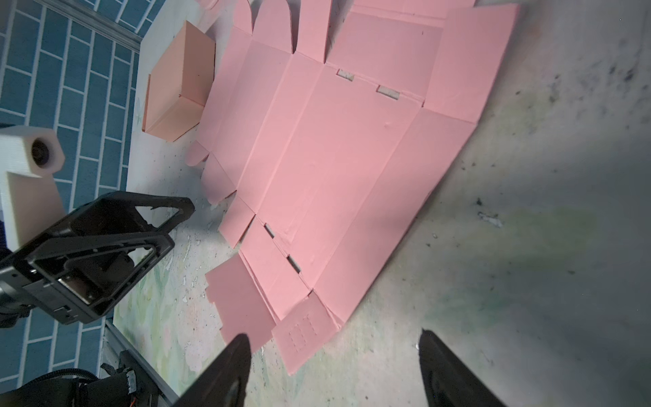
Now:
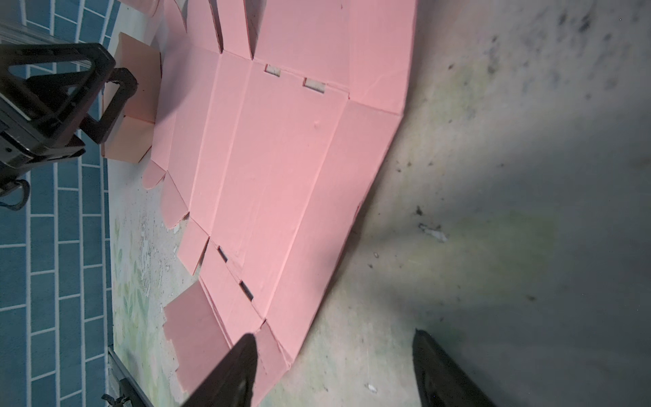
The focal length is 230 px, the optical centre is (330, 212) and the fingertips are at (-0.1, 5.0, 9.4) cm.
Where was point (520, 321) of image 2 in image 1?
[560, 289]
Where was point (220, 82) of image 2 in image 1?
[286, 78]
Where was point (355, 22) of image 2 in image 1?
[444, 48]
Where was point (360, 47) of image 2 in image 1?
[446, 67]
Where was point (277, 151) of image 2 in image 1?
[343, 143]
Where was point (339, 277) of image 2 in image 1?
[396, 253]
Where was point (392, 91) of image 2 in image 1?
[470, 105]
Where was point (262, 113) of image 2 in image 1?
[330, 109]
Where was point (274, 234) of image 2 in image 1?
[330, 215]
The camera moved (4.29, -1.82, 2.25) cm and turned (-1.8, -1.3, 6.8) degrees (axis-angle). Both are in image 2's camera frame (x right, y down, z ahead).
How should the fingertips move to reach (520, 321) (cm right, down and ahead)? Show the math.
In image 1: (560, 289)
Lens distortion: small
Without the rotation = (560, 289) rotated by (1.8, 1.3, -6.8) degrees = (576, 254)
Disparity in y = 254 - 321 = -67 px
Pixels from centre = 254 - 212 = 42 px
Depth = (focal length · move down - pixels from centre · move ahead) / disparity = (230 · (-1.82) - 42 · 2.25) / (-67) = (-418.6 - 94.5) / (-67) = -513.1 / (-67) = 7.7 cm
Right of the camera ≈ 6.3 cm
Down from the camera ≈ 3.4 cm
Offset = (right, down, depth) - fingertips = (6.3, 3.4, 7.7) - (-0.1, 5.0, 9.4) = (6.4, -1.6, -1.7) cm
Between the fingers? no
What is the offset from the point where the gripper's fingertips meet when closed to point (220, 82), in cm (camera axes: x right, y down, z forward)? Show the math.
In image 1: (286, 78)
Lens distortion: small
Without the rotation = (286, 78) rotated by (1.8, 1.3, -6.8) degrees = (274, 75)
Disparity in x = 274 - 220 = 54 px
Pixels from centre = 274 - 330 = -56 px
Depth = (focal length · move right - pixels from centre · move ahead) / disparity = (230 · 4.29 - (-56) · 2.25) / 54 = (986.7 - (-126)) / 54 = 1112.7 / 54 = 20.6 cm
Right of the camera ≈ -9.9 cm
Down from the camera ≈ -11.0 cm
Offset = (right, down, depth) - fingertips = (-9.9, -11.0, 20.6) - (-0.1, 5.0, 9.4) = (-9.8, -16.0, 11.2) cm
Between the fingers? no
